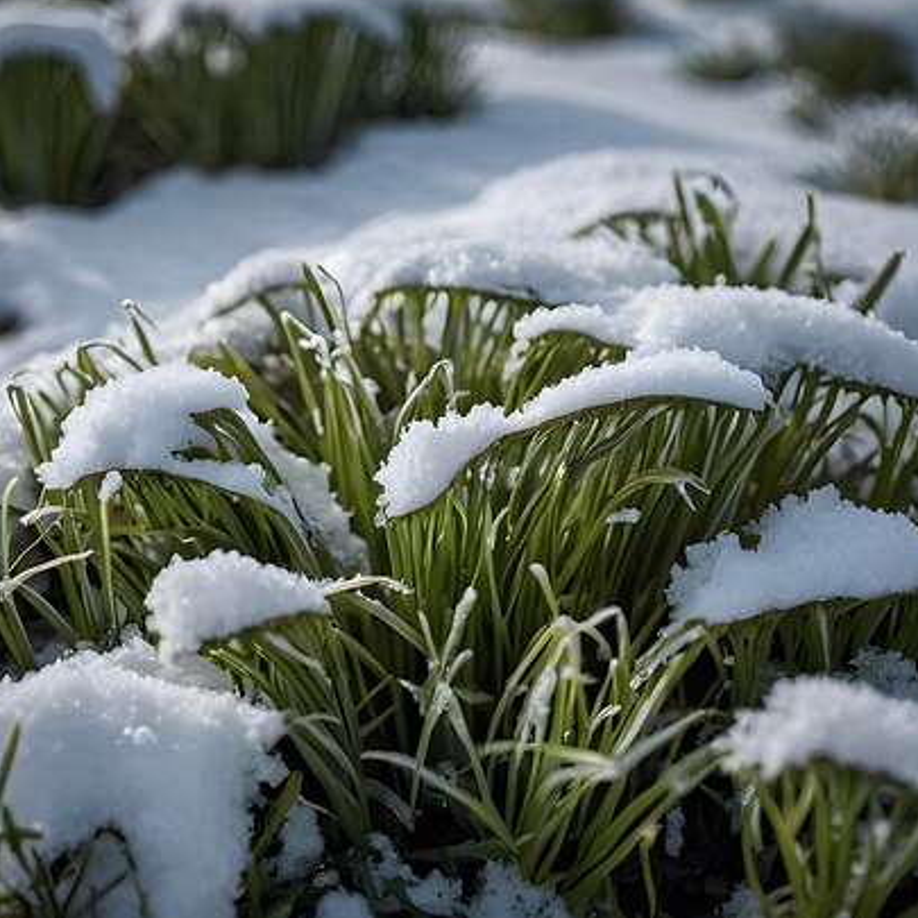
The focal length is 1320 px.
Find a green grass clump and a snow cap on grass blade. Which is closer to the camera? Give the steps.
Green grass clump: pixel (252, 91), depth ~ 73.6 cm
Snow cap on grass blade: pixel (755, 336), depth ~ 37.0 cm
Comparison: 37.0 < 73.6
Answer: snow cap on grass blade
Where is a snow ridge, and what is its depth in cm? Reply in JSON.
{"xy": [837, 567], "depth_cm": 32.2}
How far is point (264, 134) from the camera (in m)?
0.75
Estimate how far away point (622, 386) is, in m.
0.33
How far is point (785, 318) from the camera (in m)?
0.37
